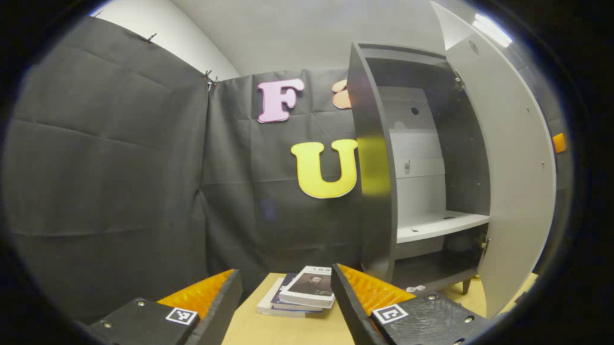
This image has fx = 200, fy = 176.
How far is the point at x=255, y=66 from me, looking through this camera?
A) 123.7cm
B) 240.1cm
B
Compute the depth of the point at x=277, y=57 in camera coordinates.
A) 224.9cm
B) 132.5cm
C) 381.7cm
A
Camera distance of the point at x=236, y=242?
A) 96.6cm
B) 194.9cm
A
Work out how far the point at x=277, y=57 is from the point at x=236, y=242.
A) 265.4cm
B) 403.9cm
A
